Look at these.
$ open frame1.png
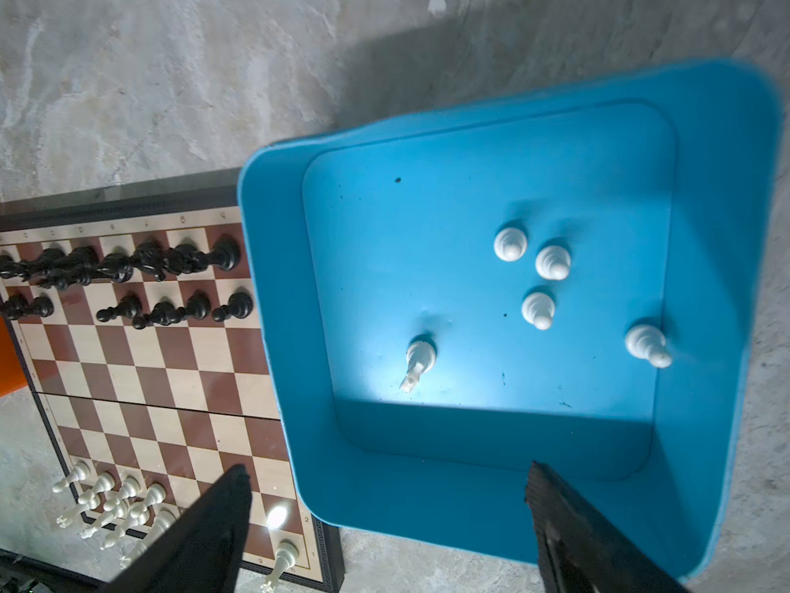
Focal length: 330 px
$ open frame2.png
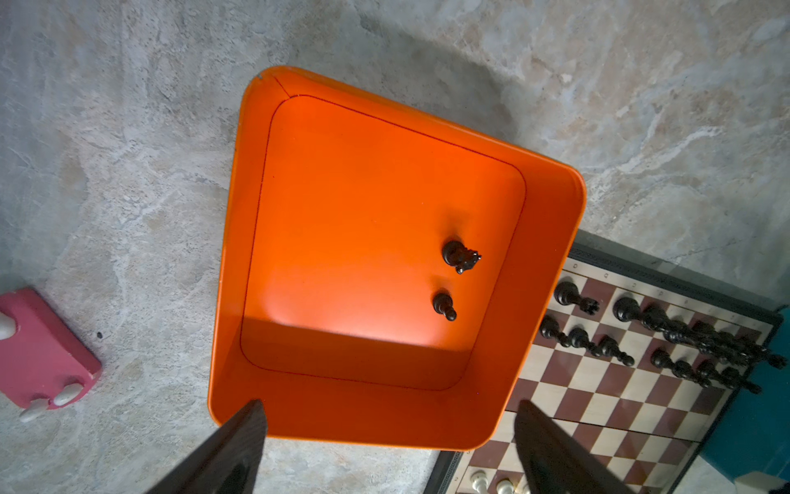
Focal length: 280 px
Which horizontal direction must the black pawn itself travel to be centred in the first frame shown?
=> right
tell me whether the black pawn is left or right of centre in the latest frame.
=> right
